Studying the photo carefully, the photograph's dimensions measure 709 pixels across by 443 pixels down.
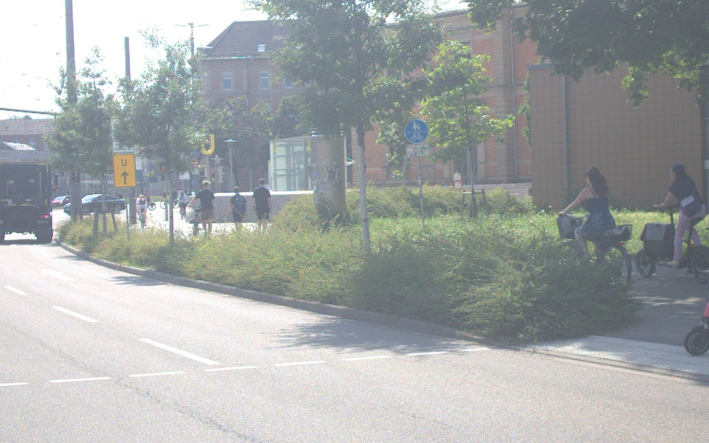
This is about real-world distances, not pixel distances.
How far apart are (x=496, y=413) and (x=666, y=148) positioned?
2978 cm

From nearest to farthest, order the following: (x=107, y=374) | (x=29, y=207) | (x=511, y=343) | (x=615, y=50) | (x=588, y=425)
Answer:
1. (x=588, y=425)
2. (x=107, y=374)
3. (x=511, y=343)
4. (x=615, y=50)
5. (x=29, y=207)

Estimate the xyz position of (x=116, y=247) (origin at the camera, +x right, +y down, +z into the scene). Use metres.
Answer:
(-6.41, 0.71, 35.59)

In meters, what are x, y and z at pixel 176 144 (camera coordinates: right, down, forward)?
(-3.94, -1.70, 29.27)

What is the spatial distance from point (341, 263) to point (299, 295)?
805 millimetres

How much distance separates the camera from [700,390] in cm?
1058

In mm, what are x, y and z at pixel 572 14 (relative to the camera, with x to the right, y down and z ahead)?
(3951, -3719, 23968)

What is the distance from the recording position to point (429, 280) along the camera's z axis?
52.4 feet

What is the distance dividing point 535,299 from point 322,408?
456 cm

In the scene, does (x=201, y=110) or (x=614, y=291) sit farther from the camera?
(x=201, y=110)

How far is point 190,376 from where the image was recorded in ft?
39.0

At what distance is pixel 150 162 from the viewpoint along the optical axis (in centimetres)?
3529

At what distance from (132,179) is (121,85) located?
2.53 meters

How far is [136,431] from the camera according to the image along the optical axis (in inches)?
358

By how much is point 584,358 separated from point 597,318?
1637 mm

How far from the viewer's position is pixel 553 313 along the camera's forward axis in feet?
45.1

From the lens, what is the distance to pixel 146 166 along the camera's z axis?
35.7 meters

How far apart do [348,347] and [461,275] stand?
165cm

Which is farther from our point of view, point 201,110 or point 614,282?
point 201,110

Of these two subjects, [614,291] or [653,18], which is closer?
[614,291]

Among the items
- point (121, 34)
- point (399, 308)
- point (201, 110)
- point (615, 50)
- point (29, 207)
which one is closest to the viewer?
point (399, 308)

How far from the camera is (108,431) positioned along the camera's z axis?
906cm

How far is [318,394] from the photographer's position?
1073 centimetres
